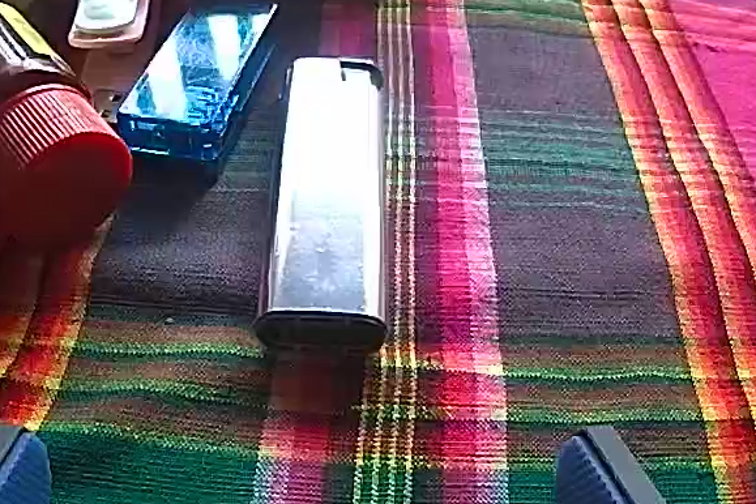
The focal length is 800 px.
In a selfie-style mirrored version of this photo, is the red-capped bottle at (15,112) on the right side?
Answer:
yes
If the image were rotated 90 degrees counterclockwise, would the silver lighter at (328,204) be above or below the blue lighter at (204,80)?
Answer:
above
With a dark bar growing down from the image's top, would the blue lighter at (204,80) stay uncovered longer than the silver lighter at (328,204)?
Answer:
no
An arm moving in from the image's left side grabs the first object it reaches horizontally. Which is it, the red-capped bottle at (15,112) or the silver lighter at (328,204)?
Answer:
the red-capped bottle
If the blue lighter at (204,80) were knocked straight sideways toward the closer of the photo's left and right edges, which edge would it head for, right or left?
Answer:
left
